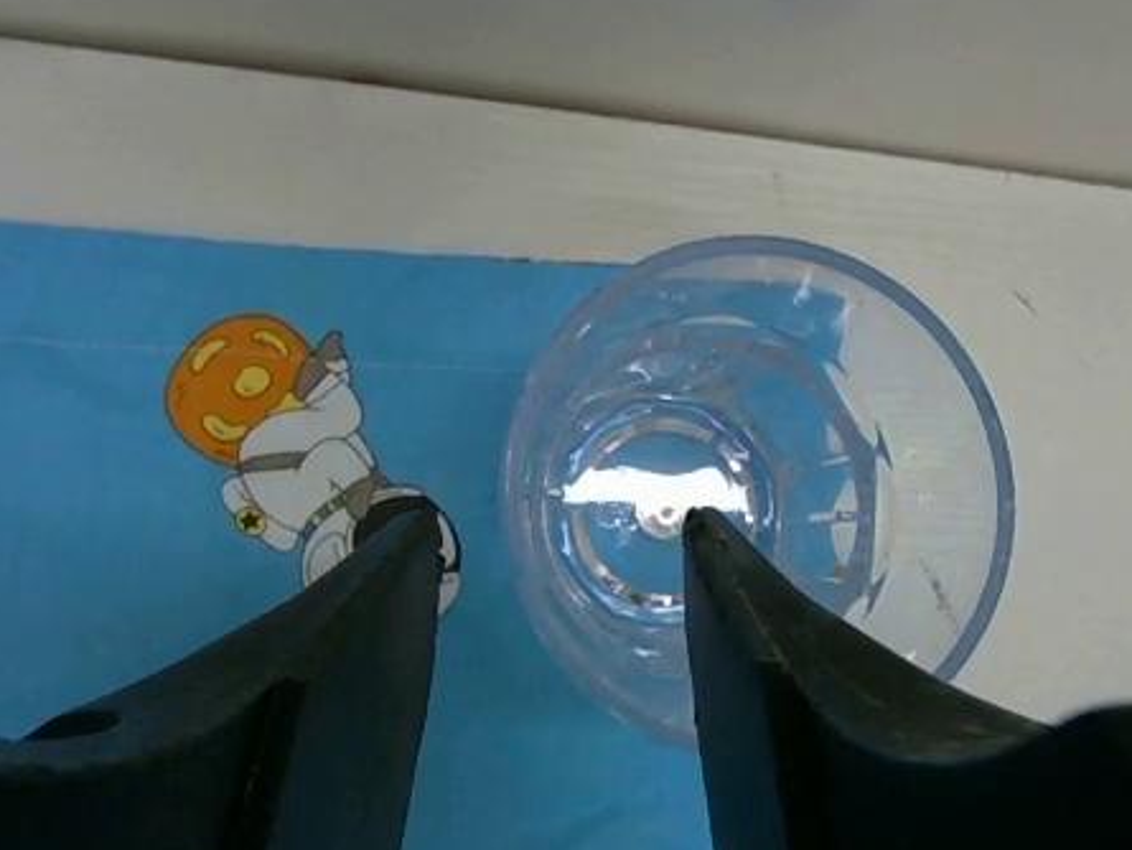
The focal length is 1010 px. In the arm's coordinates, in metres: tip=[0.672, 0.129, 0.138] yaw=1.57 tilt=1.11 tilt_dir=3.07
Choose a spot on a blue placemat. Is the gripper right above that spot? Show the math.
Blue placemat: at (16, 510)
Where the gripper would land: (520, 566)
Gap right in the picture ~ -0.114 m
Gap up in the picture ~ 0.013 m
Picture right, in the arm's axes = (cos(yaw), sin(yaw)) = (cos(1.57), sin(1.57)) = (0.001, 1.000)
Picture up, in the arm's axes = (-sin(yaw), cos(yaw)) = (-1.000, 0.001)
Move = gap right * picture right + gap up * picture up = -0.114 * (0.001, 1.000) + 0.013 * (-1.000, 0.001) = (-0.013, -0.114) m
New position = tip + move = (0.672, 0.129) + (-0.013, -0.114) = (0.659, 0.015) m
Distance to move = sqrt((-0.013)**2 + (-0.114)**2) = 0.115 m
Lined up (within 0.02 m)? 0.115 >= 0.02, so no
